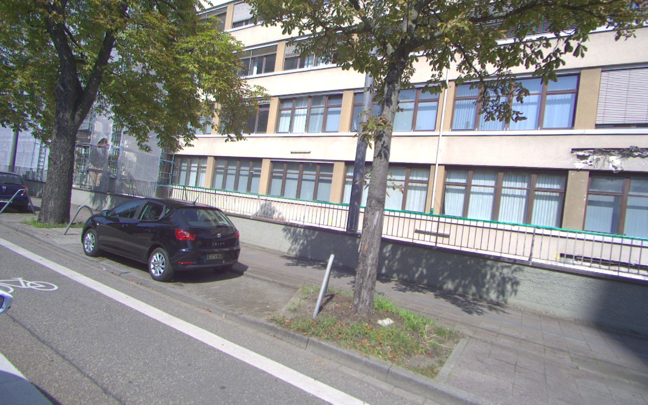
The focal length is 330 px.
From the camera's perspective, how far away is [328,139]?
20.6 metres

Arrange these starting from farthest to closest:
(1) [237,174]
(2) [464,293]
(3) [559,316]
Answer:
(1) [237,174]
(2) [464,293]
(3) [559,316]

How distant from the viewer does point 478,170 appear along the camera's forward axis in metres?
16.5

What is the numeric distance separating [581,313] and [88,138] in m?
36.2

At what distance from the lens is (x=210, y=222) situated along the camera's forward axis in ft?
21.7

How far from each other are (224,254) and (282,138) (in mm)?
17110

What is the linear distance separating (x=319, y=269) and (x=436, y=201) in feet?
34.0

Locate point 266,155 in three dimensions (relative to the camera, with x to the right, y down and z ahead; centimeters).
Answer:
(-411, -372, 2311)

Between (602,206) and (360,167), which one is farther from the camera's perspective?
(602,206)

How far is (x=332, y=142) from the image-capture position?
66.9 feet

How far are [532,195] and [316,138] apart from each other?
480 inches

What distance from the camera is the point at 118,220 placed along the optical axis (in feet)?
22.9

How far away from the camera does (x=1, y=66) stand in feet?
54.1

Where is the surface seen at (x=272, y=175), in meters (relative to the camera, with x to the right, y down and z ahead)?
(-3.74, -2.44, 23.35)

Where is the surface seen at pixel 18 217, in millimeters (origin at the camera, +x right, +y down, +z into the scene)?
(-10601, 190, 11497)

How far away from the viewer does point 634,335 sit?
5.97 m

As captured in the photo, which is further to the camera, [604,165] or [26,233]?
[604,165]

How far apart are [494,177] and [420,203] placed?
12.3 feet

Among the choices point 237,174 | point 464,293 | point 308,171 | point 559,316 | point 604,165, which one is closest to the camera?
point 559,316

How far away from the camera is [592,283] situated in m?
6.50

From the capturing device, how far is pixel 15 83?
16.9m

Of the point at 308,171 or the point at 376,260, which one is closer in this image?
the point at 376,260

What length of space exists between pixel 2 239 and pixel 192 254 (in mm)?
5739
